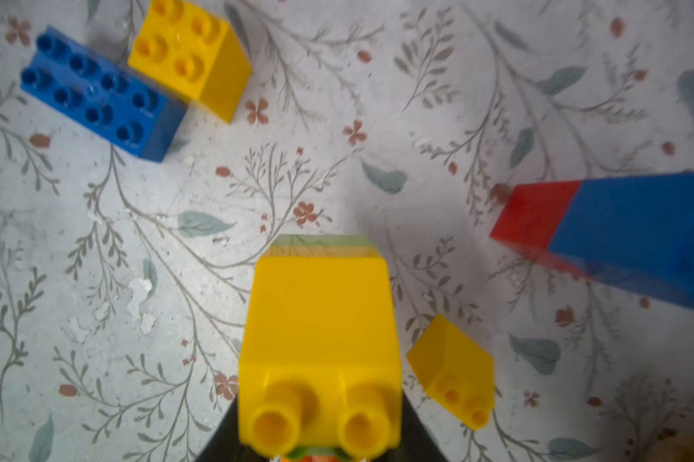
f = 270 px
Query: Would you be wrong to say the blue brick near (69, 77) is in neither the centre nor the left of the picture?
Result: Yes
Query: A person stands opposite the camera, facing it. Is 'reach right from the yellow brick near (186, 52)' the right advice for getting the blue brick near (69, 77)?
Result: Yes
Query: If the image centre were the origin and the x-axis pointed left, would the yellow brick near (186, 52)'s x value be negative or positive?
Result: Positive
